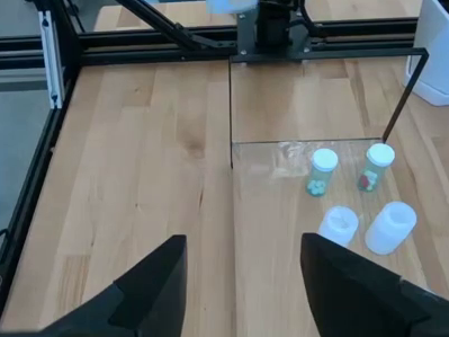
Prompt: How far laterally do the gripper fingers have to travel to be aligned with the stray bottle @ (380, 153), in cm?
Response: 16.7 centimeters to the right

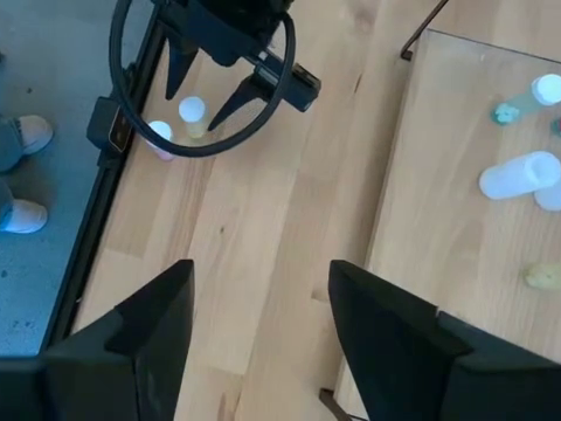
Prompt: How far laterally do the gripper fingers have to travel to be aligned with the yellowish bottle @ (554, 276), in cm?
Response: 28.4 centimeters to the right

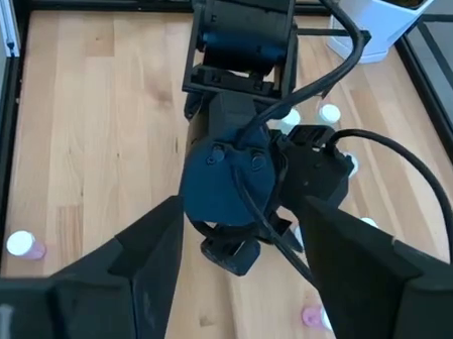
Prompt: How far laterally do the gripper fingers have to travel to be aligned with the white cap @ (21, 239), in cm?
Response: 22.0 centimeters to the left

